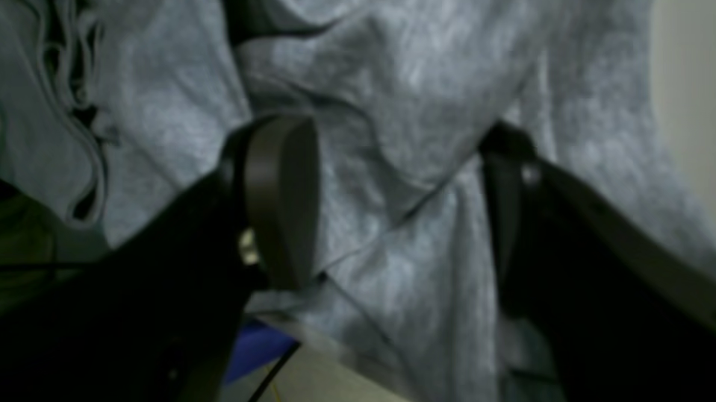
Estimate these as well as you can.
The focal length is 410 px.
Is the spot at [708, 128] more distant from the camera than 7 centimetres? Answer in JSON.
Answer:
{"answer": true}
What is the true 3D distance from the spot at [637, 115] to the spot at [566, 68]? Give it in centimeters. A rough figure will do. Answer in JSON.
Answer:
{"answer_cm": 2}
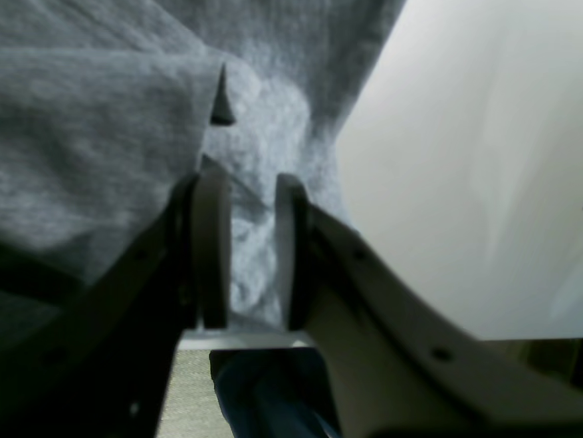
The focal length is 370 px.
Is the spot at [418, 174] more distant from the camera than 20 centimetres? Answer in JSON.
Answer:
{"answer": true}
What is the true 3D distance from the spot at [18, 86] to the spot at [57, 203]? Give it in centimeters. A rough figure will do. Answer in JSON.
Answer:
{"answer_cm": 4}
